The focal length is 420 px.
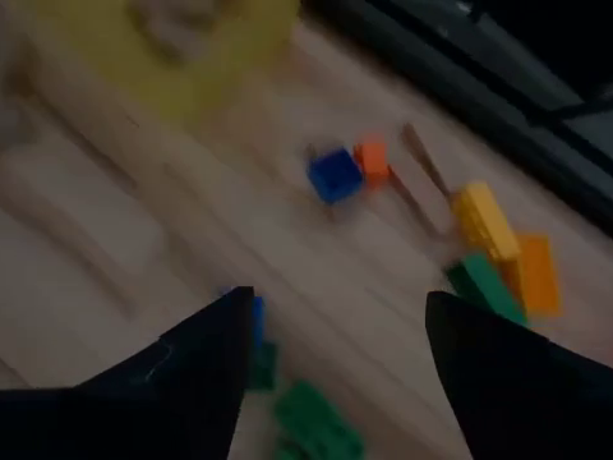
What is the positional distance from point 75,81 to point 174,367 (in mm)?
367

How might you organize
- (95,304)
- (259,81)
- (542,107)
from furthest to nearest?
(542,107) → (259,81) → (95,304)

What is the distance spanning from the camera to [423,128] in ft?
1.206

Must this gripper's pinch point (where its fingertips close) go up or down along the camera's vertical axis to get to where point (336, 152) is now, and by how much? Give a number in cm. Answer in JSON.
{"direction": "up", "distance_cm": 7.8}

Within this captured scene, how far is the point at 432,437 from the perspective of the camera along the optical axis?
29.3cm

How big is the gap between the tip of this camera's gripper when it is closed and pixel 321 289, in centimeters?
21.1

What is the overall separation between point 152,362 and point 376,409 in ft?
0.862

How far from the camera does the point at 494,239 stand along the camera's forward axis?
31.8cm

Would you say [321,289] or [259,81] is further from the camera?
[259,81]

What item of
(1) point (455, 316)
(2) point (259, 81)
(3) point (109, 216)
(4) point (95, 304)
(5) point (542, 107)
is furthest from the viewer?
(5) point (542, 107)

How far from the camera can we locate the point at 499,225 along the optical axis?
1.058 ft

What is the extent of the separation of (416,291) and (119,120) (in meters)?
0.280

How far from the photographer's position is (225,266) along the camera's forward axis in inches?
12.39

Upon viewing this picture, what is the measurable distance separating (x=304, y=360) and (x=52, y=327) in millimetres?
176

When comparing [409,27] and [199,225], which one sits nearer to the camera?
[199,225]

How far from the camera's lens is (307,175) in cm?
35.1

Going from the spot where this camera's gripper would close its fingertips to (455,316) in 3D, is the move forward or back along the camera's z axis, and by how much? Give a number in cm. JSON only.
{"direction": "back", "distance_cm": 2.1}

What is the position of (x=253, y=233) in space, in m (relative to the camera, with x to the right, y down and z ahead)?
(-0.041, 0.003, 0.327)

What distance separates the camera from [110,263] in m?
0.303

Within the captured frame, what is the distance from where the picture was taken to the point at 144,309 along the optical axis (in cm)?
29.6

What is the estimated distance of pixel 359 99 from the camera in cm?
38.6

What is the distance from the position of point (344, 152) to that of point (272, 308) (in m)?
0.129

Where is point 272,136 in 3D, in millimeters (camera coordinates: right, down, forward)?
(-29, -81, 359)

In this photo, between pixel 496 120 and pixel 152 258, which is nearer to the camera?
pixel 152 258

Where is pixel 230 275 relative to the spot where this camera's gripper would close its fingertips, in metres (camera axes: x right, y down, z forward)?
(-0.068, 0.015, 0.204)

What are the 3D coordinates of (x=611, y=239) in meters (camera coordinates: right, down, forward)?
(0.275, 0.009, 0.371)

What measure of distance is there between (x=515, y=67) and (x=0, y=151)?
171.3 cm
